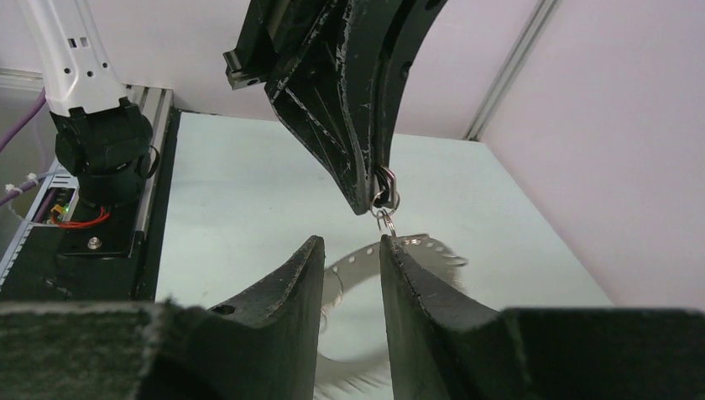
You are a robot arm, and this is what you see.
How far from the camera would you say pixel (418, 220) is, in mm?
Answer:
630 mm, roughly.
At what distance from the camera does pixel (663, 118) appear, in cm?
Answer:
Close to 55.8 cm.
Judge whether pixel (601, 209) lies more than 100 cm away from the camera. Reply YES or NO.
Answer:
NO
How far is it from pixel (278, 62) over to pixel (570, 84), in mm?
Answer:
Roughly 729 mm.
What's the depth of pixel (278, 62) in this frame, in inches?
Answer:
It's 6.7 in away.
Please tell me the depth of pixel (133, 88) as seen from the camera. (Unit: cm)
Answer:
I'd estimate 68.3 cm.
